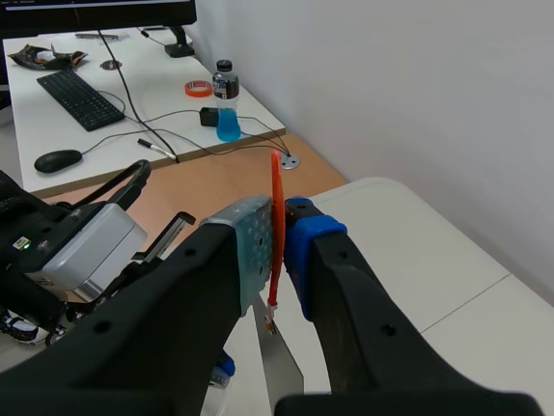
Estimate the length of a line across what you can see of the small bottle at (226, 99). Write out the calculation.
True size ≈ 22.2 cm
Edges: (225, 60), (228, 140)
Size in the image = sqrt((228 - 225)^2 + (140 - 60)^2) = 80 px
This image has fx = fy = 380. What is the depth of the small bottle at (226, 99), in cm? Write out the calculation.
Distance from the camera = focal length * true size / size in the image = 380 * 22.2 / 80 = 105.5 cm
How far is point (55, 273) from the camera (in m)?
0.16
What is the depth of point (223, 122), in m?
1.06
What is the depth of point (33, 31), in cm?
109.8
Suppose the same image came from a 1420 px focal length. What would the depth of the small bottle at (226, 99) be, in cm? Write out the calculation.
Distance from the camera = focal length * true size / size in the image = 1420 * 22.2 / 80 = 394.1 cm
